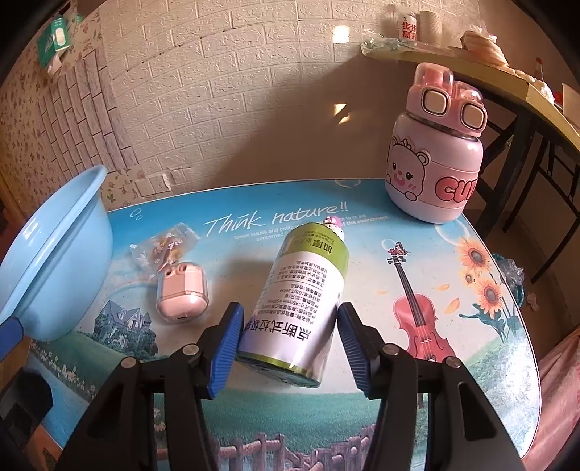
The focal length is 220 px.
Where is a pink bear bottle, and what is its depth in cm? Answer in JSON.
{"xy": [435, 174], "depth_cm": 16.0}
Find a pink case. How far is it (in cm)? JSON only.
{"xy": [183, 290], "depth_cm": 14.0}
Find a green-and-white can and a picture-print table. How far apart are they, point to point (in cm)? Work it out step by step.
Green-and-white can: at (301, 297), depth ~ 10.5 cm
Picture-print table: at (326, 416), depth ~ 10.2 cm
Gap across the image ~ 7.8 cm
Depth gap = 10.5 - 10.2 = 0.3 cm
Total distance = sqrt(gap across the image**2 + depth gap**2) = sqrt(7.8**2 + 0.3**2) = 7.8 cm
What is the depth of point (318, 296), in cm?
10.7
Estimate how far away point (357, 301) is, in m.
0.155
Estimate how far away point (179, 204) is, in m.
0.266
